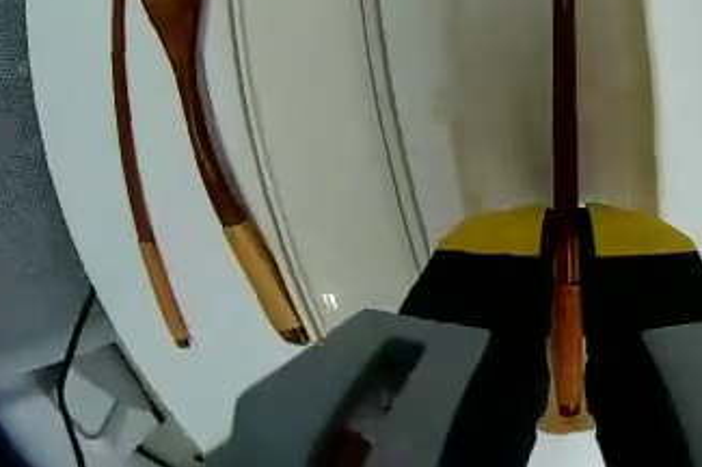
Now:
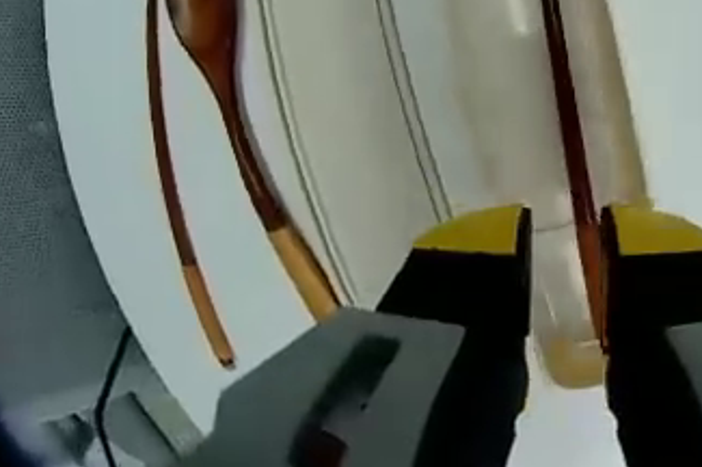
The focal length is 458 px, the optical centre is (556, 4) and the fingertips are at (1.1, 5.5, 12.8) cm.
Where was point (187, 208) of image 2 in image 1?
[145, 181]
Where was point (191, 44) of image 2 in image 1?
[152, 6]
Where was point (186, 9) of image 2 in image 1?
out of view
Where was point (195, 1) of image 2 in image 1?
out of view
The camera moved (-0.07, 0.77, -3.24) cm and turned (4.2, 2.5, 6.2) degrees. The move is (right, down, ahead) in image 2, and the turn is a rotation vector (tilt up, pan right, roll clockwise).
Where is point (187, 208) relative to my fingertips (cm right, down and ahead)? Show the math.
Same point in image 1: (145, 181)
Lens distortion: too large to triangulate
Estimated depth ≈ 14.2 cm
Right of the camera ≈ -16.9 cm
Down from the camera ≈ 9.4 cm
Offset = (right, down, depth) - fingertips = (-16.9, 9.4, 14.2) - (1.1, 5.5, 12.8) = (-18.0, 3.9, 1.4) cm
Would closing now pinch that exact spot? no
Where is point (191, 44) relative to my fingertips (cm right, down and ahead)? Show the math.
Same point in image 1: (152, 6)
Lens distortion: too large to triangulate
Estimated depth ≈ 14.1 cm
Right of the camera ≈ -14.8 cm
Down from the camera ≈ 1.6 cm
Offset = (right, down, depth) - fingertips = (-14.8, 1.6, 14.1) - (1.1, 5.5, 12.8) = (-15.9, -3.9, 1.3) cm
Would closing now pinch that exact spot? no
